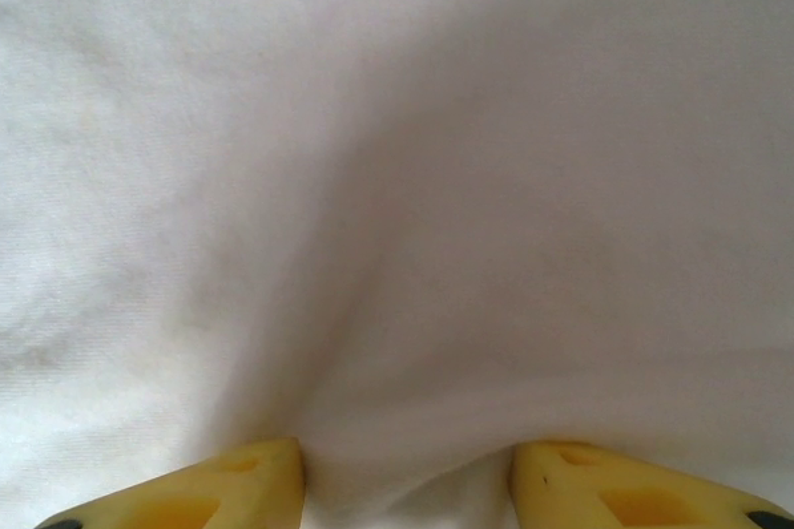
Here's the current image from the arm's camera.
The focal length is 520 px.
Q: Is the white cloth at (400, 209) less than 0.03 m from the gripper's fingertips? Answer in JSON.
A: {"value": false}
